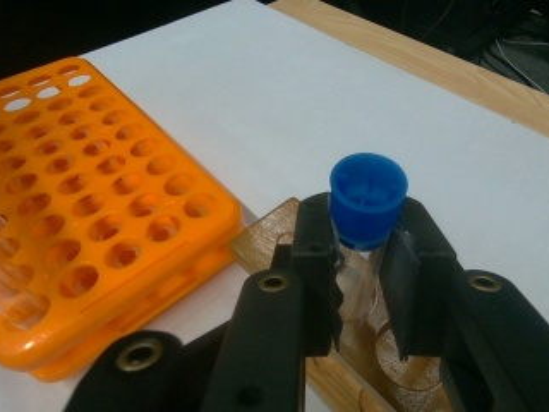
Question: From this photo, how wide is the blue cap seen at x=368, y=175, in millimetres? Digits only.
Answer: 13

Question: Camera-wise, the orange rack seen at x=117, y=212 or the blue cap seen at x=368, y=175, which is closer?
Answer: blue cap

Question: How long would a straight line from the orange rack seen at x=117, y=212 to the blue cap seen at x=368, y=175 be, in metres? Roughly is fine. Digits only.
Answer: 0.18

